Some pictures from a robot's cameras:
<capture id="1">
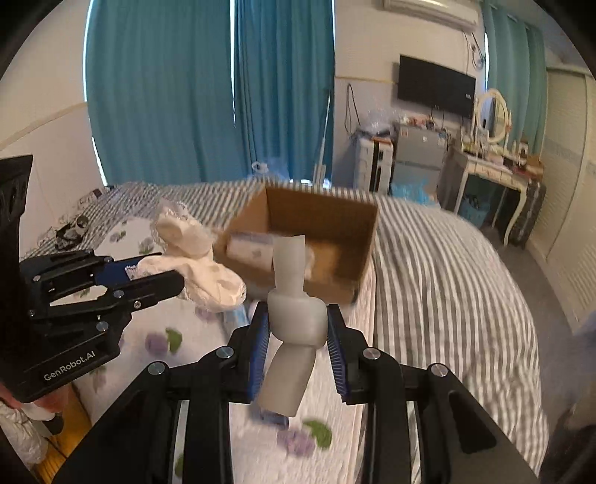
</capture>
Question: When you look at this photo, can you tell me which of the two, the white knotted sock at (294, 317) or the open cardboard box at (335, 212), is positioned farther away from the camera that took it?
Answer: open cardboard box

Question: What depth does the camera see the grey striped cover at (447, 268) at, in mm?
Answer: 370

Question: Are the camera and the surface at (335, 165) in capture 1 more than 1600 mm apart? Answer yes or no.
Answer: Yes.

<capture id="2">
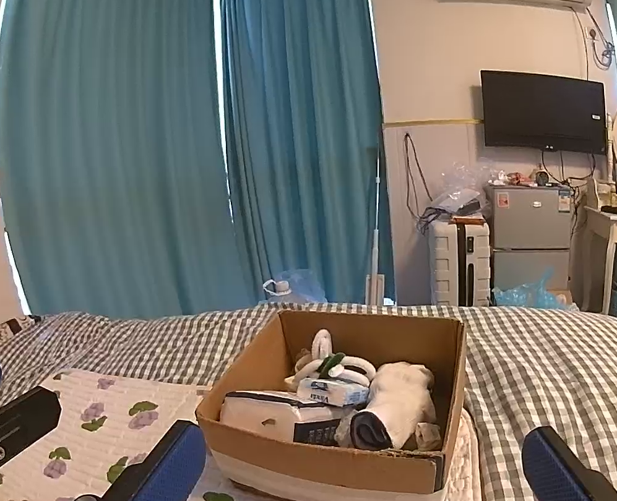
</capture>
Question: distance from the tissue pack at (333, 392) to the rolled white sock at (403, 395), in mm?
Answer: 70

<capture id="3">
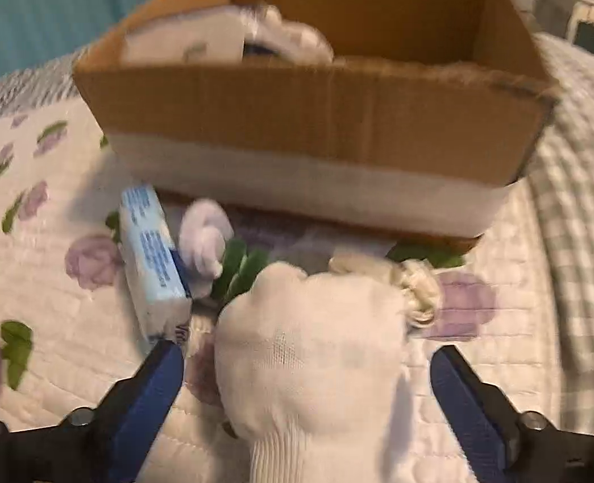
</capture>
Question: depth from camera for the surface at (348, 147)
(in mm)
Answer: 128

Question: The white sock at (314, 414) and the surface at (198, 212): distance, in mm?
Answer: 92

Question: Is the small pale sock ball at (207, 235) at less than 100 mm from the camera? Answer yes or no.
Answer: No.

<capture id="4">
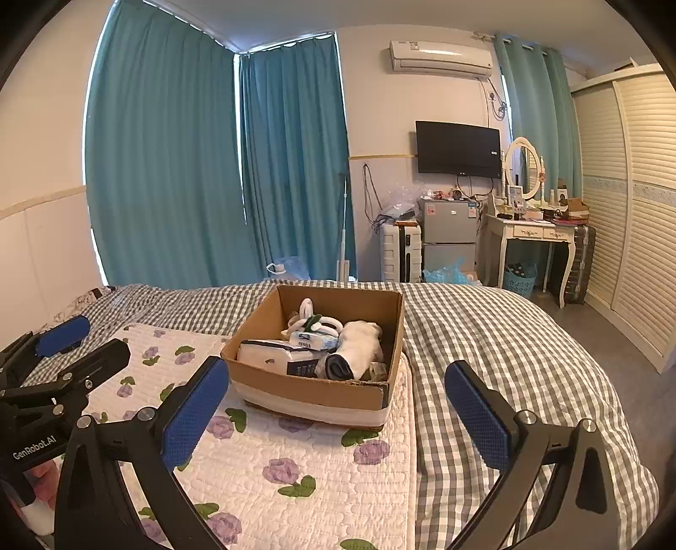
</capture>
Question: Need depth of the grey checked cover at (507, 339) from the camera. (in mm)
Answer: 376

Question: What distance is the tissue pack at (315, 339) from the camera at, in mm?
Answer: 361

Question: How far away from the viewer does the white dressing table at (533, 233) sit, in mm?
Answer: 1427

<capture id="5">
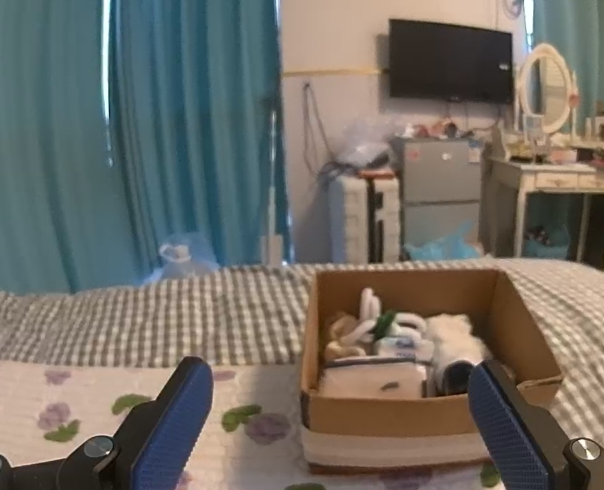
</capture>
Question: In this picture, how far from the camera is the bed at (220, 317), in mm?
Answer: 553

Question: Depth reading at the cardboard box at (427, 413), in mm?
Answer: 270

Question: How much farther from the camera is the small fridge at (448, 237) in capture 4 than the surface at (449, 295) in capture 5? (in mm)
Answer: 1195

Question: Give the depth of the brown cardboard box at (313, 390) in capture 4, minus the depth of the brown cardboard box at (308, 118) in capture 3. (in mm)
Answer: 145

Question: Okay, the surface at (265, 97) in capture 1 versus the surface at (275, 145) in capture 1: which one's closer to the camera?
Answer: surface at (265, 97) in capture 1

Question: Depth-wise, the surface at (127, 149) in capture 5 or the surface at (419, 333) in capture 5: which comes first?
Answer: surface at (419, 333) in capture 5

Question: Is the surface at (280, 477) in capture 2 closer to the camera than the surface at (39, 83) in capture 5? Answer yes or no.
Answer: Yes.

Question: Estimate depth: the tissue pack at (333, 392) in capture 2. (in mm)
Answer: 343

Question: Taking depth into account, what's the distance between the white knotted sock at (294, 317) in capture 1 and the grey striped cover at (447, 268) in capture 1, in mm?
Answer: 395

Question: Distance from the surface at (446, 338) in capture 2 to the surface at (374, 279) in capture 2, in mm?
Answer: 1745

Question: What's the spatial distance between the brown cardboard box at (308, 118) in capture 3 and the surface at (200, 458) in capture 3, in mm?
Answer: 141

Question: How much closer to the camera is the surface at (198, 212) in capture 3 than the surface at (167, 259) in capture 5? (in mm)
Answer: 1439

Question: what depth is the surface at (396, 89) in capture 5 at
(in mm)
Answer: 1937

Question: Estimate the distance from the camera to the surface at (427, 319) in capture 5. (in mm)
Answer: 434

